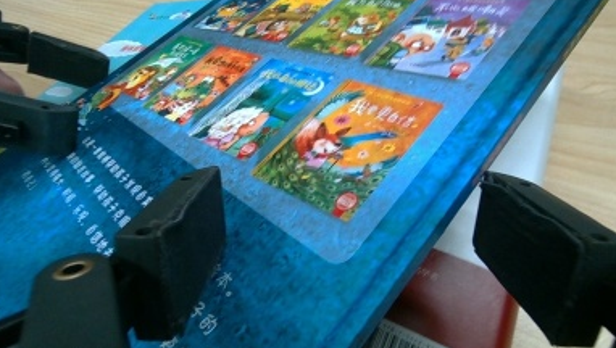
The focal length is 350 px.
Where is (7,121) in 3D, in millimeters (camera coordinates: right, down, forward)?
(-126, -22, 151)

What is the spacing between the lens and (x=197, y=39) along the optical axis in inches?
8.13

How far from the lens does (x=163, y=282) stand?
0.064 m

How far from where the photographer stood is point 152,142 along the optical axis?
15.5cm

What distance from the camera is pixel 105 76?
0.224 meters

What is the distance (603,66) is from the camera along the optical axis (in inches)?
8.98

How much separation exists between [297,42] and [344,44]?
0.088 feet

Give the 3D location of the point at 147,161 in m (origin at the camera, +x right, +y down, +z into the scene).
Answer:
(-0.067, -0.005, 0.148)

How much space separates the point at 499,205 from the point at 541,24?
0.222ft

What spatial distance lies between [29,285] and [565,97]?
28.4cm

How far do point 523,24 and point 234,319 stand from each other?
0.125 meters

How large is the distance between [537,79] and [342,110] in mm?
56

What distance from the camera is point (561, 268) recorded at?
0.213 ft

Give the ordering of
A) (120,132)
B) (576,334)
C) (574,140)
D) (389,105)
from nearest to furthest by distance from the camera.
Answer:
(576,334) → (389,105) → (120,132) → (574,140)

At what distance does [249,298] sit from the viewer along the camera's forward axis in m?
0.081

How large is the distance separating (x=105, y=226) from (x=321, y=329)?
8.4 centimetres

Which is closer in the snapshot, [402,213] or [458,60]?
[402,213]

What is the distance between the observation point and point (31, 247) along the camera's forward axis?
0.124 m

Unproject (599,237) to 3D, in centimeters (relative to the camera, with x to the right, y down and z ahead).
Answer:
(5.3, 1.2, 6.2)

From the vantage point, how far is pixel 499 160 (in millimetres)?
154

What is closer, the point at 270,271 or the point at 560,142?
the point at 270,271

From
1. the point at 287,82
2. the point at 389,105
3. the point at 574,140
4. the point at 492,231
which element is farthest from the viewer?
the point at 574,140

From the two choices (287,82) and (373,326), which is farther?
(287,82)
